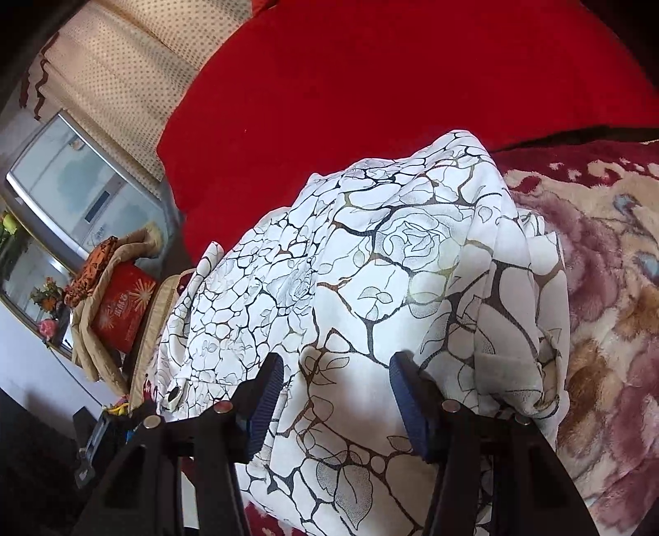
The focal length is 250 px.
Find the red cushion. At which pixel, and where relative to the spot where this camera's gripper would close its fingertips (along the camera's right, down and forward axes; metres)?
[391,83], offset (0.089, -0.350, 0.155)

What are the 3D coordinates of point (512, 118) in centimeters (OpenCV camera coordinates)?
(23.6, -22.3, 21.2)

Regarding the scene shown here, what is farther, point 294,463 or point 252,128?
point 252,128

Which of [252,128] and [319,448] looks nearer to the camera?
[319,448]

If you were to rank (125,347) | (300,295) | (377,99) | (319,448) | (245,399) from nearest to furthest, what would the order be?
(245,399) < (319,448) < (300,295) < (377,99) < (125,347)

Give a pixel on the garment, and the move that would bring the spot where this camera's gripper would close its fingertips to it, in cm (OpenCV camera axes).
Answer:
[371,289], offset (2.0, -3.6, 1.2)

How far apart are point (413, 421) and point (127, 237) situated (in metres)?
1.095

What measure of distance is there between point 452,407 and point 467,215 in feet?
0.345

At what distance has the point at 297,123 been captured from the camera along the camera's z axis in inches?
15.55

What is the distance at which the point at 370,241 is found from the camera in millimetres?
152

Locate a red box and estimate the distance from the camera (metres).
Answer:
(124,313), 0.663 metres

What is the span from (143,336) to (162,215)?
2.512 feet

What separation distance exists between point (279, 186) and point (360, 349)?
423 millimetres

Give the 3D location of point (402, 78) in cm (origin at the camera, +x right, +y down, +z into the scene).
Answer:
(10.5, -31.7, 27.2)

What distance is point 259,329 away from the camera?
0.222m

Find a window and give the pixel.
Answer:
(70, 194)

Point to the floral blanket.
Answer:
(610, 268)

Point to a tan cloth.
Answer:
(89, 330)

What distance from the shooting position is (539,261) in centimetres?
8.8

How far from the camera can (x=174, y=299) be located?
29.36 inches

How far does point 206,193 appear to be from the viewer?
0.626 metres

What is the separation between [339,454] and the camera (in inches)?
4.36

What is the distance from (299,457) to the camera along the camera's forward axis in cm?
12.0
